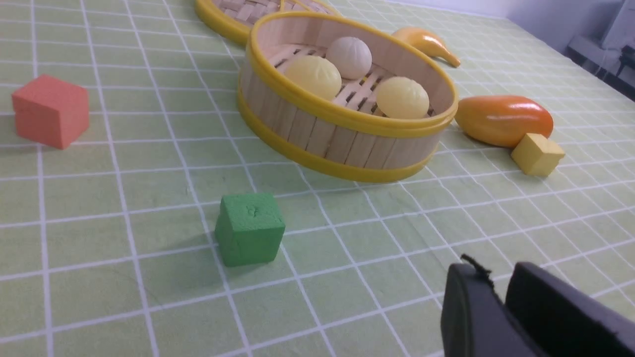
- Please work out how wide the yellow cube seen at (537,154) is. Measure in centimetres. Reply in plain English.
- The true width of the yellow cube seen at (537,154) is 4.6 centimetres.
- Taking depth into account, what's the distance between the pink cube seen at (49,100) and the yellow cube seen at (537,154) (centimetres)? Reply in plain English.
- The direct distance between the pink cube seen at (49,100) and the yellow cube seen at (537,154) works out to 45.4 centimetres.
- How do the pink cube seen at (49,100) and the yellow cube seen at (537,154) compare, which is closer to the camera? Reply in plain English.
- Between the yellow cube seen at (537,154) and the pink cube seen at (49,100), the nearer to the camera turns out to be the pink cube.
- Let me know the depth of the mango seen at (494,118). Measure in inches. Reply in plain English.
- The z-distance from the camera to the mango seen at (494,118) is 19.5 inches.
